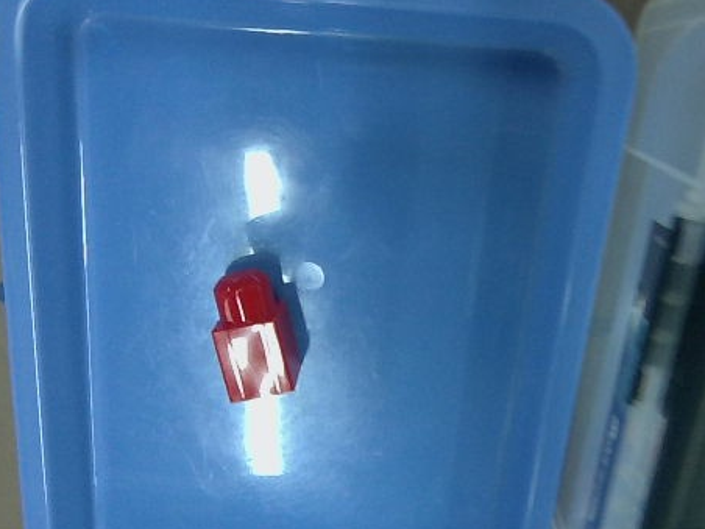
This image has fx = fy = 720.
what's the real distance the spot at (677, 465) to the spot at (211, 188)
Report lengths in centimetres.
23.4 cm

Check if the spot at (677, 465) is closer to camera than the spot at (211, 188). Answer yes or no.
Yes

What's the camera depth reading for the spot at (390, 100) (centimetres)?
32.8 cm

Work out how far the spot at (94, 0) is from the camera's viewpoint. Report lengths in centimetres.
30.6 cm

What is the depth value of the spot at (159, 253) (centimetres)?
34.9 cm

Depth reading at the spot at (425, 95) (centimetres)?
32.7 cm

Next, the distance between the spot at (425, 95) and the spot at (111, 389). Report lengths in centimetres.
21.1 cm

How much distance separates the camera from the spot at (111, 389) (centimetres)?
36.8 cm

